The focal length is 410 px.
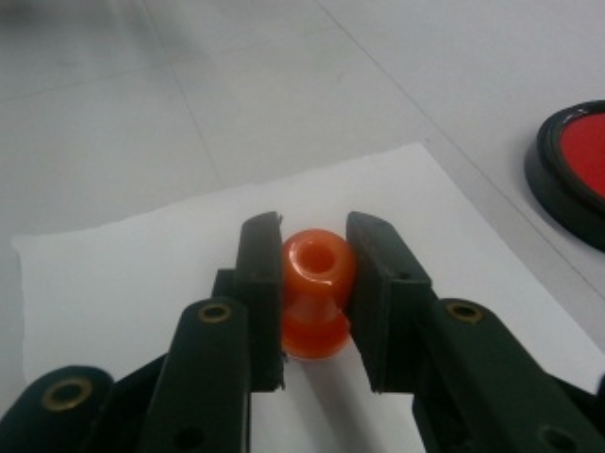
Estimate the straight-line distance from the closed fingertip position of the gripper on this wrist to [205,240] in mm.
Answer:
40

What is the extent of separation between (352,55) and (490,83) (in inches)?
2.54

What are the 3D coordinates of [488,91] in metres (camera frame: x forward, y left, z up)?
(0.186, -0.082, 0.060)

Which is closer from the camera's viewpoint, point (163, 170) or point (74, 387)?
point (74, 387)

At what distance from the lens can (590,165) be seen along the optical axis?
14.2 centimetres

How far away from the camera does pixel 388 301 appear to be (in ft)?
0.242

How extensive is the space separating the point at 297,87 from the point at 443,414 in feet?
0.501

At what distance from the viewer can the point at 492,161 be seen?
0.160 meters

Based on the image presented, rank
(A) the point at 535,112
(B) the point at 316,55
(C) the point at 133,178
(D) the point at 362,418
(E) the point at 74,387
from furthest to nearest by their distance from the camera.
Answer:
(B) the point at 316,55
(A) the point at 535,112
(C) the point at 133,178
(D) the point at 362,418
(E) the point at 74,387

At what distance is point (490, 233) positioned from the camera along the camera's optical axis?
139 millimetres

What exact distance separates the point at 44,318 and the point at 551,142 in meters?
0.175

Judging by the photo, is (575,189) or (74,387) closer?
(74,387)

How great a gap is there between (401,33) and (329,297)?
17.6 centimetres

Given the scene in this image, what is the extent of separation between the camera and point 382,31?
0.709 feet

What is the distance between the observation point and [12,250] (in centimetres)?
12.9

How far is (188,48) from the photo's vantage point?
0.203 meters

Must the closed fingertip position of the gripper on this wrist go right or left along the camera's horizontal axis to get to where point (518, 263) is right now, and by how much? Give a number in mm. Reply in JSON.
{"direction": "right", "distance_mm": 66}

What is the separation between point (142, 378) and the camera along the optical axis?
0.201 ft

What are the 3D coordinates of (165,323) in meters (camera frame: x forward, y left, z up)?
(0.115, 0.039, -0.028)

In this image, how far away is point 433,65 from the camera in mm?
199

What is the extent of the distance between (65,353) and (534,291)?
13.7 cm

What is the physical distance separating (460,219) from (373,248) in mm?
70

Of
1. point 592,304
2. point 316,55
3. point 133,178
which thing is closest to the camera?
point 592,304

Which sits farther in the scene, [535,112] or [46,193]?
[535,112]

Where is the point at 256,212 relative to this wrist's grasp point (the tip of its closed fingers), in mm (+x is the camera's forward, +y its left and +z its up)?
(29, 18, 13)

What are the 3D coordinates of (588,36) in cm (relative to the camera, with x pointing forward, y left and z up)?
(21.6, -14.4, 9.6)

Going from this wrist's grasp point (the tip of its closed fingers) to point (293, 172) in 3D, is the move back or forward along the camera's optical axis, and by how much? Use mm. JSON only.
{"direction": "forward", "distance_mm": 40}
